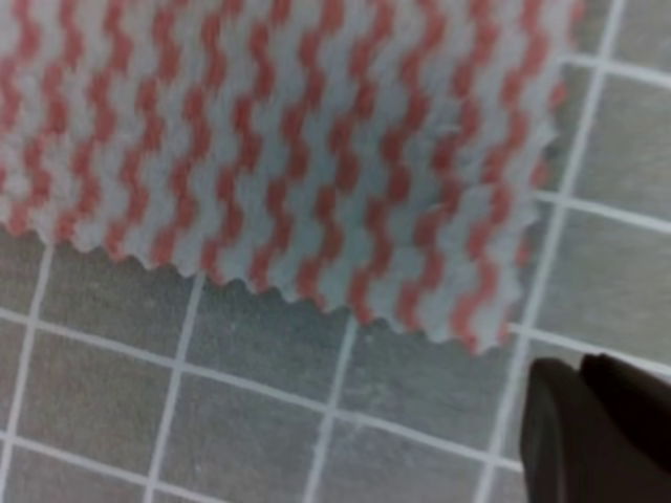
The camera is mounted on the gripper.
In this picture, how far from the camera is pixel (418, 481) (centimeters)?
20.3 cm

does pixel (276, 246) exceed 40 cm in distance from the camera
no

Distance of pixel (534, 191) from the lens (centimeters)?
19.5 cm

